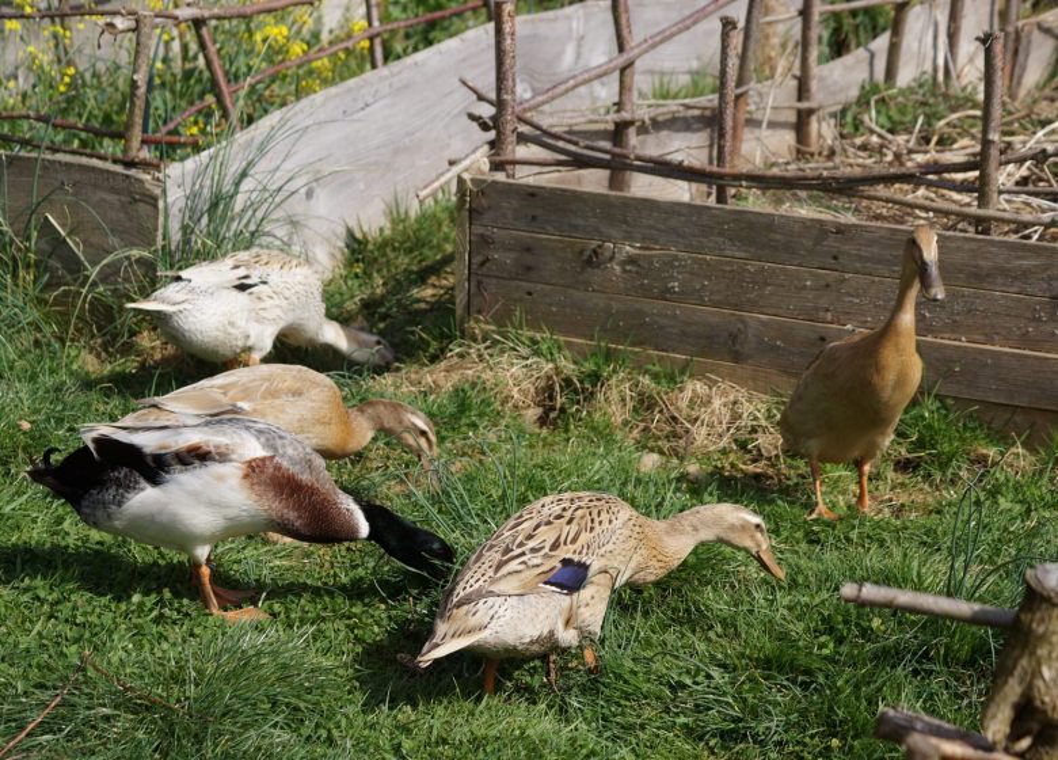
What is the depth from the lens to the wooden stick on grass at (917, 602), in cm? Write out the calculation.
Opposite edges: (839, 589), (1014, 619)
Physical size across the line of sight ≈ 36.5 cm
Apparent size = sqrt((1014 - 839)^2 + (619 - 589)^2) = 178 px
Focal length ≈ 1310 px
Distance from the camera = focal length * physical size / apparent size = 1310 * 36.5 / 178 = 268.6 cm
